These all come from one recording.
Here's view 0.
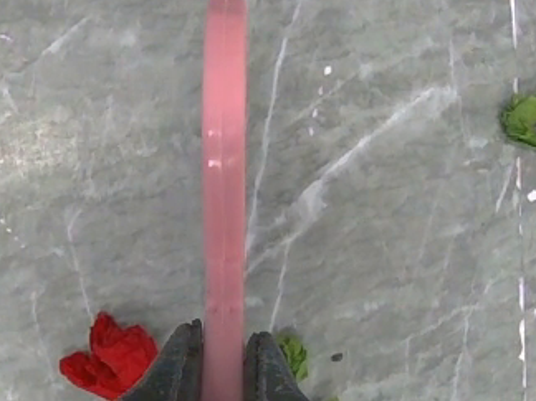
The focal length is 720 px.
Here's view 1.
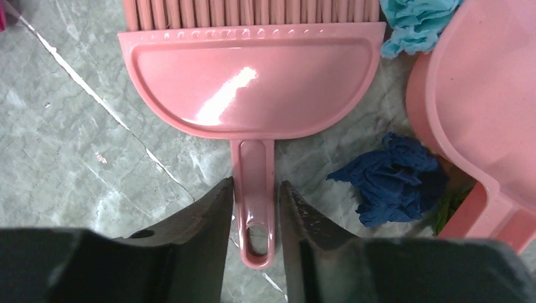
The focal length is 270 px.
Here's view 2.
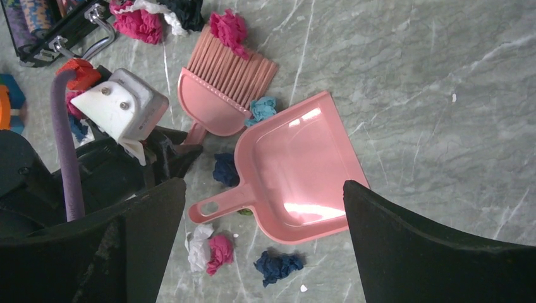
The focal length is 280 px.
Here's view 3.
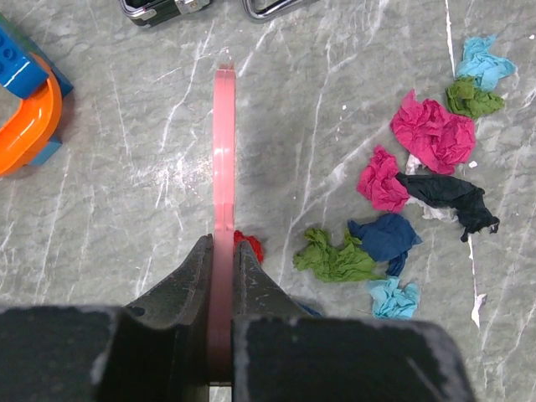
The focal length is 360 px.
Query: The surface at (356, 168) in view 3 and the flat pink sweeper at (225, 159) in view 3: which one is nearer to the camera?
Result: Should be the flat pink sweeper at (225, 159) in view 3.
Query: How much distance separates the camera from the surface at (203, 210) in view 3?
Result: It's roughly 34.8 cm from the lens.
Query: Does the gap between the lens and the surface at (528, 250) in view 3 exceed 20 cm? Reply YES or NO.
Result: YES
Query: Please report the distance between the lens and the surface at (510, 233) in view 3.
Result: Approximately 34.4 cm.
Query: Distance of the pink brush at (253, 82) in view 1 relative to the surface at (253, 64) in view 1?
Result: My estimate is 0.8 cm.
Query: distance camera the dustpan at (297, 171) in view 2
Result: Estimated at 31.9 cm.
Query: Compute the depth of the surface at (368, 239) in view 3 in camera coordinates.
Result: Around 32.6 cm.
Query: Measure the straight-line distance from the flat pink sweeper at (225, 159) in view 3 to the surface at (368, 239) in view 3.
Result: My estimate is 22.6 cm.
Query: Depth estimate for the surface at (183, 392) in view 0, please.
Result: The depth is 10.4 cm.
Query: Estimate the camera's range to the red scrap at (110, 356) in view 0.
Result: Looks like 29.1 cm.
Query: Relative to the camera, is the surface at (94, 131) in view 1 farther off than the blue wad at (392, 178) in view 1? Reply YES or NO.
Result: YES
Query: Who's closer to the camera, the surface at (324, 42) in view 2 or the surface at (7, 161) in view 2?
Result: It looks like the surface at (7, 161) in view 2 is nearer.
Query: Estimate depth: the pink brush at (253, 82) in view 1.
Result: 13.0 cm from the camera.
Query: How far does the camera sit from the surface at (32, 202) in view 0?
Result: Estimated at 30.8 cm.
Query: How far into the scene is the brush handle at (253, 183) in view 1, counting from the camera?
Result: Close to 14.9 cm.
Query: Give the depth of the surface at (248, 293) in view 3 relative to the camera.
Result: I'd estimate 8.8 cm.
